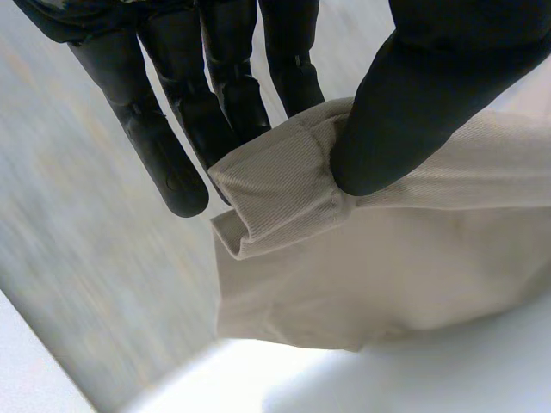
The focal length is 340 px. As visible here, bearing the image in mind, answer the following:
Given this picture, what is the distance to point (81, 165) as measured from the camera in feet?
1.88

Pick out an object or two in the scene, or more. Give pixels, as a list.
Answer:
- beige shorts (387, 275)
- white table (413, 379)

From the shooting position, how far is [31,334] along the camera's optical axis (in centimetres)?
55.1

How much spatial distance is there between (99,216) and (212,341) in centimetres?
29.5

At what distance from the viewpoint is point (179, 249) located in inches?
23.56

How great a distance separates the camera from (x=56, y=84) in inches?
22.36

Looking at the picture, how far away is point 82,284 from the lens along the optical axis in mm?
572

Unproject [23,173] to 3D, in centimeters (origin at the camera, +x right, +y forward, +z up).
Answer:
(-42.2, 55.9, 6.0)

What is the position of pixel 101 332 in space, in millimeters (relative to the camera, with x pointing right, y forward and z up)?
(-301, 576, -212)

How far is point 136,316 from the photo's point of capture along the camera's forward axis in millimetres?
585

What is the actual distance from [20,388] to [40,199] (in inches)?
11.28

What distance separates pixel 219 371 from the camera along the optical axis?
606mm

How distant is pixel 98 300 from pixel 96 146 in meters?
0.27

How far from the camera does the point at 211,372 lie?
0.60m

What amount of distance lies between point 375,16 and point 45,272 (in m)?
0.77
